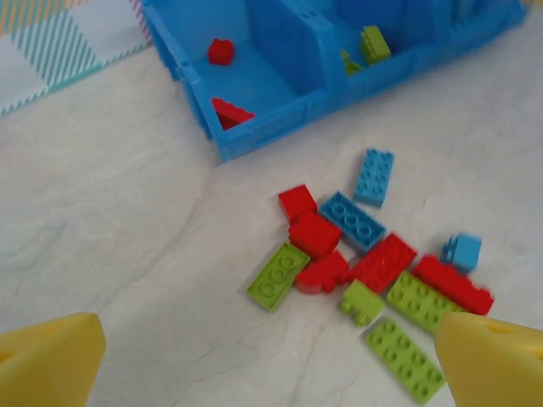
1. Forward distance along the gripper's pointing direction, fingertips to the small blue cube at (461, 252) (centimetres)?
Roughly 17.7 cm
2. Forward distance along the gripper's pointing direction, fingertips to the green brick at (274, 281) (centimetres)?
Roughly 18.5 cm
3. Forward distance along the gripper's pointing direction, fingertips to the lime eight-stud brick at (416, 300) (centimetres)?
Roughly 15.3 cm
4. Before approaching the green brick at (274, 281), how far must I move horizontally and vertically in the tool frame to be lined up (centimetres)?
Right: 0.7 cm / down: 13.3 cm
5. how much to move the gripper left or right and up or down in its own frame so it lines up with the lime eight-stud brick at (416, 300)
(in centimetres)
Right: 12.9 cm / down: 12.9 cm
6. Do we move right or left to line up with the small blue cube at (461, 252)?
Right
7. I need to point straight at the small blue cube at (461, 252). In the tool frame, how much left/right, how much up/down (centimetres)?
Right: 17.2 cm / down: 9.4 cm
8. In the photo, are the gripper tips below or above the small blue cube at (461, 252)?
Below
